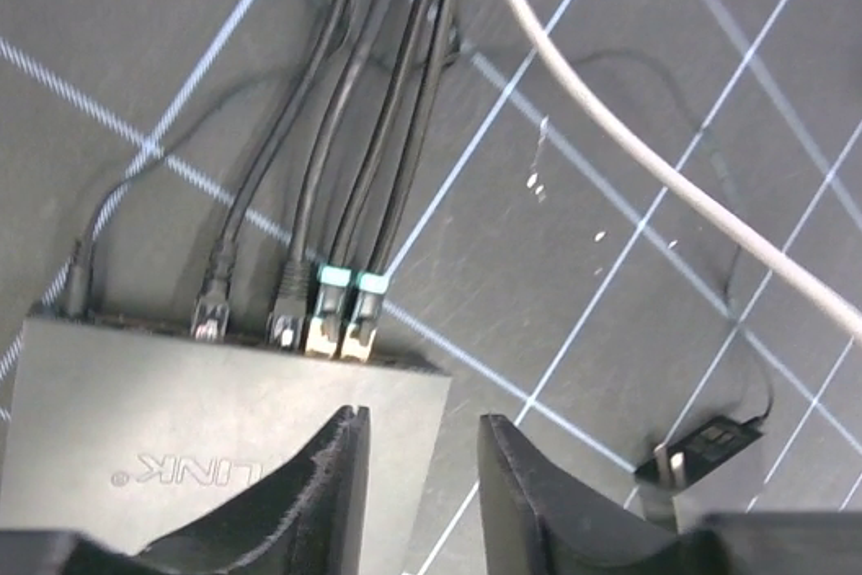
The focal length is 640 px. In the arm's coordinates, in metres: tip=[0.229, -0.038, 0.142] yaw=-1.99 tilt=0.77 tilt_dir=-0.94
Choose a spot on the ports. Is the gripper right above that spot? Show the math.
Ports: at (263, 334)
Spot straight below the gripper: (291, 332)
Error right in the image ≈ -0.008 m
Error up in the image ≈ -0.001 m
Image right, in the arm's axes = (cos(yaw), sin(yaw)) = (cos(-1.99), sin(-1.99)) = (-0.407, -0.913)
Image up, in the arm's axes = (-sin(yaw), cos(yaw)) = (0.913, -0.407)
Move = error right · image right + error up · image up = -0.008 · (-0.407, -0.913) + (-0.001) · (0.913, -0.407) = (0.002, 0.008) m
Goal = tip + move = (0.229, -0.038) + (0.002, 0.008) = (0.231, -0.030) m
Distance to move = √(0.002² + 0.008²) = 0.008 m
Lined up (within 0.02 m)? 0.008 < 0.02, so yes
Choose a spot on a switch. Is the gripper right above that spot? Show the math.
Switch: at (191, 427)
Spot straight below the gripper: (291, 332)
Error right in the image ≈ -0.041 m
Error up in the image ≈ -0.029 m
Image right, in the arm's axes = (cos(yaw), sin(yaw)) = (cos(-1.99), sin(-1.99)) = (-0.407, -0.913)
Image up, in the arm's axes = (-sin(yaw), cos(yaw)) = (0.913, -0.407)
Move = error right · image right + error up · image up = -0.041 · (-0.407, -0.913) + (-0.029) · (0.913, -0.407) = (-0.010, 0.049) m
Goal = tip + move = (0.229, -0.038) + (-0.010, 0.049) = (0.219, 0.011) m
Distance to move = √((-0.010)² + 0.049²) = 0.050 m
Lined up (within 0.02 m)? 0.050 ≥ 0.02, so no
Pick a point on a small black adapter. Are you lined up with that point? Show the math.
Small black adapter: at (707, 445)
Spot straight below the gripper: (291, 332)
Error right in the image ≈ 0.245 m
Error up in the image ≈ -0.091 m
Image right, in the arm's axes = (cos(yaw), sin(yaw)) = (cos(-1.99), sin(-1.99)) = (-0.407, -0.913)
Image up, in the arm's axes = (-sin(yaw), cos(yaw)) = (0.913, -0.407)
Move = error right · image right + error up · image up = 0.245 · (-0.407, -0.913) + (-0.091) · (0.913, -0.407) = (-0.183, -0.187) m
Goal = tip + move = (0.229, -0.038) + (-0.183, -0.187) = (0.046, -0.225) m
Distance to move = √((-0.183)² + (-0.187)²) = 0.262 m
Lined up (within 0.02 m)? 0.262 ≥ 0.02, so no
